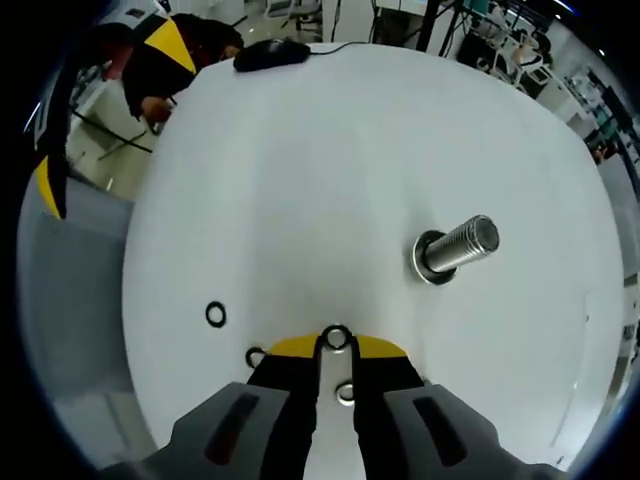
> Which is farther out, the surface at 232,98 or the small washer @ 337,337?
the surface at 232,98
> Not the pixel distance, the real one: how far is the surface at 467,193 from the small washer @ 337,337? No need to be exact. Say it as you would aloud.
sixteen centimetres
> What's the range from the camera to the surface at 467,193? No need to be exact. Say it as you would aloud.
fifteen centimetres
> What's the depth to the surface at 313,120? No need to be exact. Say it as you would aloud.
seventeen centimetres
